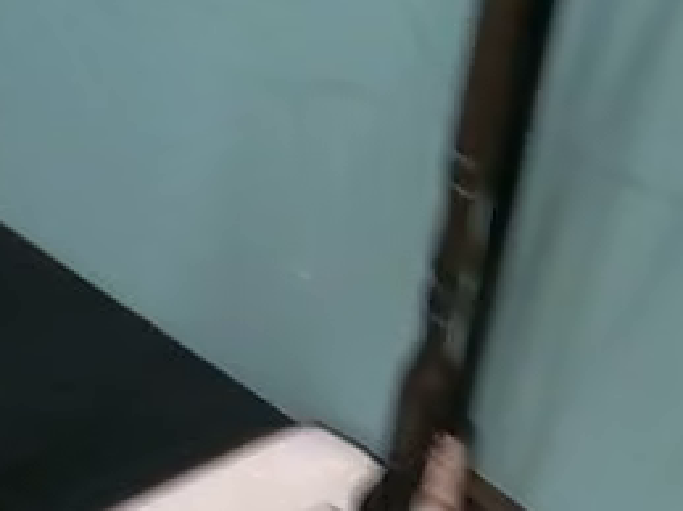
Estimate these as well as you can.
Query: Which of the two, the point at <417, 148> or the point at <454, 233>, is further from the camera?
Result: The point at <417, 148>.
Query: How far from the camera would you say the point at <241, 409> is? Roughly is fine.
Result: Roughly 0.52 meters.
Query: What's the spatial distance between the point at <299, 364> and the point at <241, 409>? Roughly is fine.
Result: Roughly 0.04 meters.
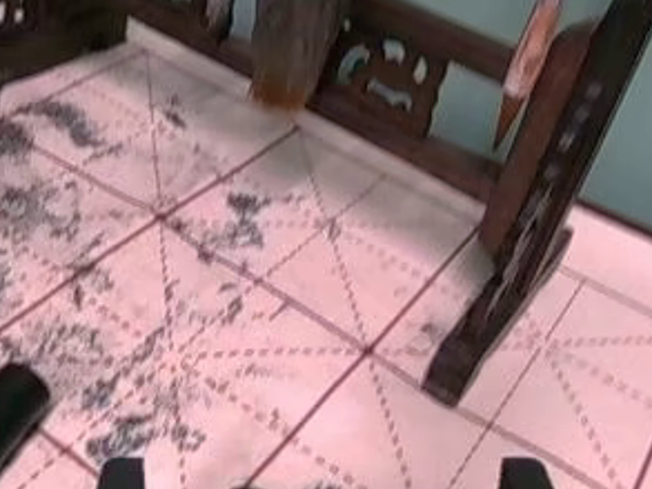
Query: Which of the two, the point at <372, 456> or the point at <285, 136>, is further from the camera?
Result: The point at <285, 136>.
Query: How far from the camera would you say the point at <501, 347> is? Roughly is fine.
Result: Roughly 0.33 meters.
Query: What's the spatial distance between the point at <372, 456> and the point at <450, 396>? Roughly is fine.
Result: Roughly 0.04 meters.
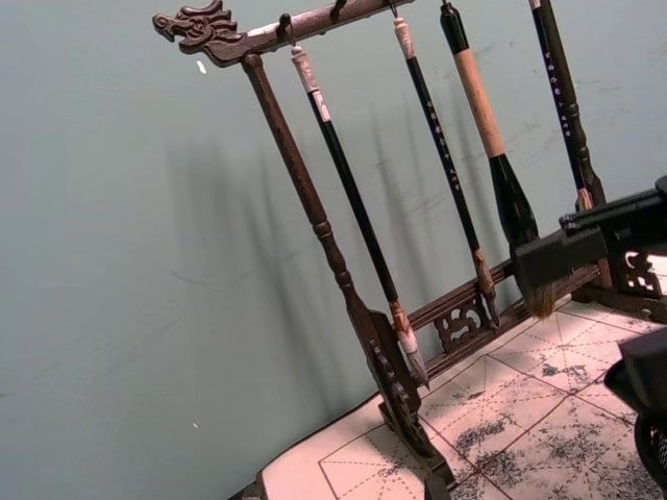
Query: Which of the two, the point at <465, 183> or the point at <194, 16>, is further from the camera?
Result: The point at <465, 183>.
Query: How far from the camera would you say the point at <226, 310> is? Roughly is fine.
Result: Roughly 0.49 meters.
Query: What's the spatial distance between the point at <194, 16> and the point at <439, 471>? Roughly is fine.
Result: Roughly 0.45 meters.
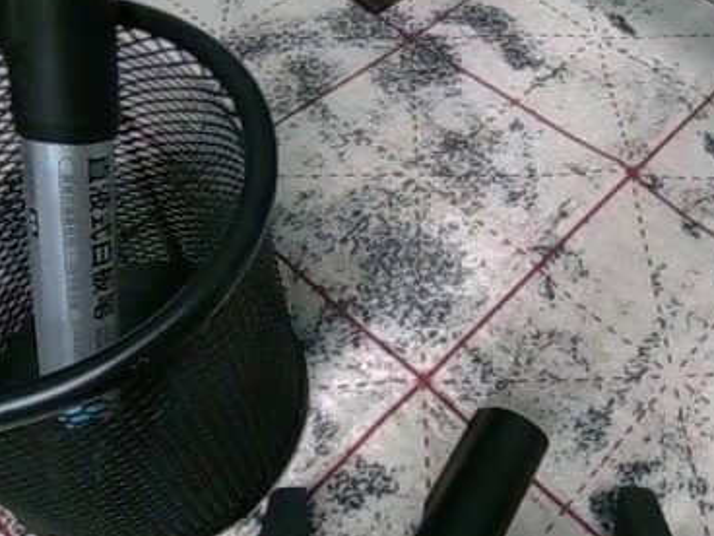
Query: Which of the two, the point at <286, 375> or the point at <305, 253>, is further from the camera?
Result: The point at <305, 253>.
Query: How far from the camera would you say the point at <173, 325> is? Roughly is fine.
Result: Roughly 0.11 meters.
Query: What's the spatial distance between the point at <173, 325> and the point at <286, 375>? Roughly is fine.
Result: Roughly 0.07 meters.
